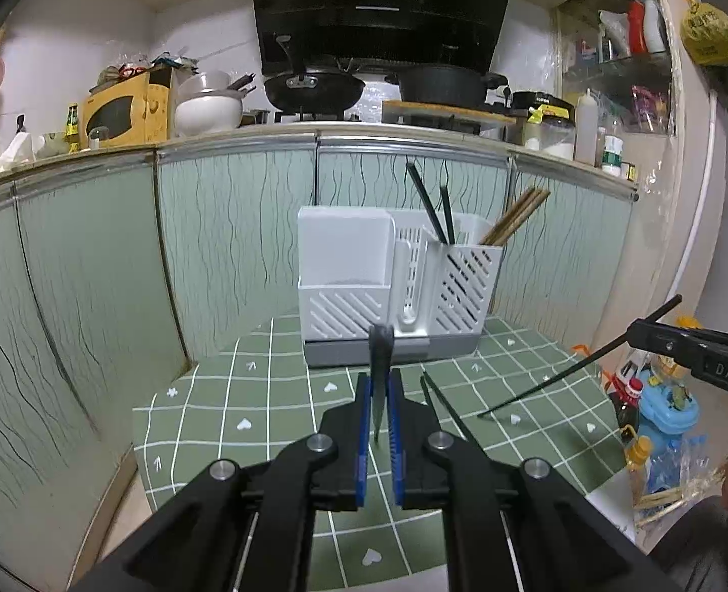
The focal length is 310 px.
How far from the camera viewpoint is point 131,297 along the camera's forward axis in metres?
0.62

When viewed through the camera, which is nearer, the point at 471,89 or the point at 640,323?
the point at 640,323

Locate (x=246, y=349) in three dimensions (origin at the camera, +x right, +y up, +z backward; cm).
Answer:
(-16.1, -7.2, -40.1)

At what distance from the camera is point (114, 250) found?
0.54m

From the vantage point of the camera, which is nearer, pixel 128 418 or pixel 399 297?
pixel 399 297

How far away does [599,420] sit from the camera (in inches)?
11.35

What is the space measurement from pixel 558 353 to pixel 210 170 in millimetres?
830

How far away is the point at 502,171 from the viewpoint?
24.95 inches

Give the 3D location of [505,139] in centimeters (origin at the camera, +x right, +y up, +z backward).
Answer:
(54.2, 61.7, -101.0)

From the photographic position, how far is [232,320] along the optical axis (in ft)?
2.73

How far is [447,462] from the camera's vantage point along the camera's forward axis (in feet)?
0.21

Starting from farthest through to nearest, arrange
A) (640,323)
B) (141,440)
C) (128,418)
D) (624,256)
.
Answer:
(624,256), (128,418), (141,440), (640,323)

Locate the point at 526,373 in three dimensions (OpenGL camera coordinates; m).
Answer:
(0.227, -0.107, -0.381)

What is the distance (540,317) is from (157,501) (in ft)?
3.02

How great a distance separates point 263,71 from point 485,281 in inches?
48.18

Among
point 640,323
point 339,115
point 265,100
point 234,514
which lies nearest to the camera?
point 234,514

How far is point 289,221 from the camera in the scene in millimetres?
708

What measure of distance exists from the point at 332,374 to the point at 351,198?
1.466 feet

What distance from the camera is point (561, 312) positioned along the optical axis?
0.77 m

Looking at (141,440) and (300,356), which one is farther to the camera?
(300,356)

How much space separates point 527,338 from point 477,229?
0.21 metres

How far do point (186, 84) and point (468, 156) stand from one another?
2.427 ft

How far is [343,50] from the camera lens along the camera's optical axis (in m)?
0.91
